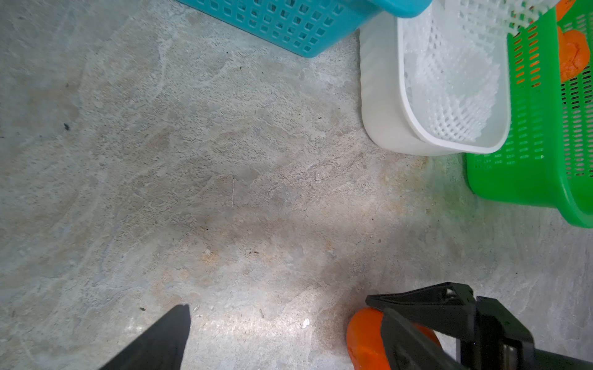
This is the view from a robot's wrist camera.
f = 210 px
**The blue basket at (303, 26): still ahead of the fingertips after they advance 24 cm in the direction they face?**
No.

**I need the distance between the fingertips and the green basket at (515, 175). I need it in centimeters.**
30.4 cm.

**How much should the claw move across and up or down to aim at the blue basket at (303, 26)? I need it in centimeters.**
Right by 1.3 cm, then up by 12.6 cm.

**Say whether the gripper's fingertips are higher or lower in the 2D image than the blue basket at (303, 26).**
Lower.

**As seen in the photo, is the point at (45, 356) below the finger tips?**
Yes.

